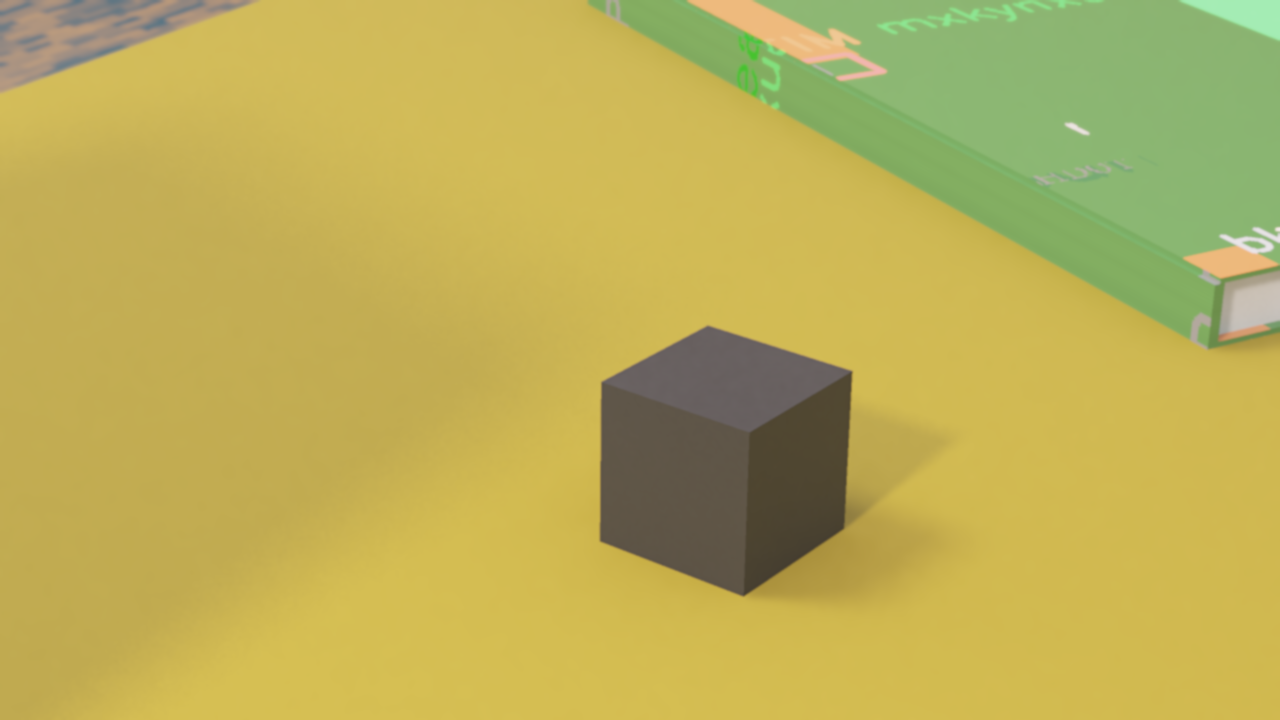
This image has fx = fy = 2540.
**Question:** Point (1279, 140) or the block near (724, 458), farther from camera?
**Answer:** Point (1279, 140), it's more distant.

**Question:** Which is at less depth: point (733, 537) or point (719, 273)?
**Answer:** I'd say point (733, 537).

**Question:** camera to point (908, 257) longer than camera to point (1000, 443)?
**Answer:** yes

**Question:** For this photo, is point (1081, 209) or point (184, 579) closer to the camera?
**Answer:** It's point (184, 579).

